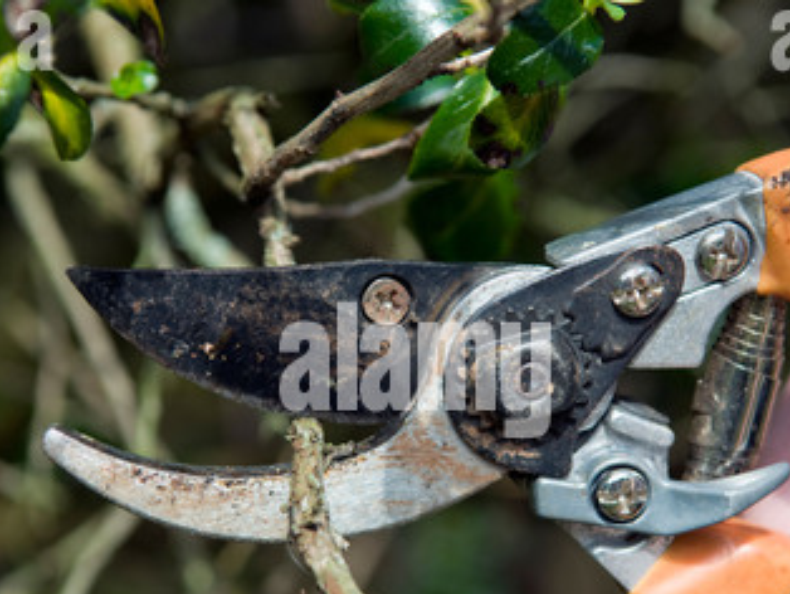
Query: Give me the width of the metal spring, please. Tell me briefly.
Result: Around 12 mm, I'd say.
